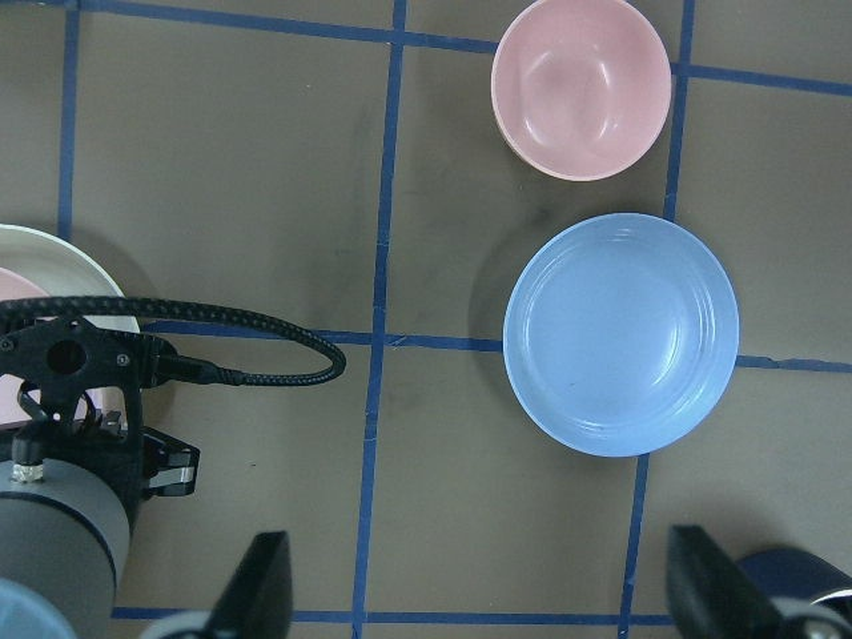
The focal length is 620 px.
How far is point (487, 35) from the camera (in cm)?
49.6
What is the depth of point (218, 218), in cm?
48.8
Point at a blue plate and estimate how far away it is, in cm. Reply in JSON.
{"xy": [622, 325], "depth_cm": 52.5}
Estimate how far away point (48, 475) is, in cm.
24.8
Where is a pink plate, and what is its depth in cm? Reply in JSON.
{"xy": [581, 73], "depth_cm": 49.7}
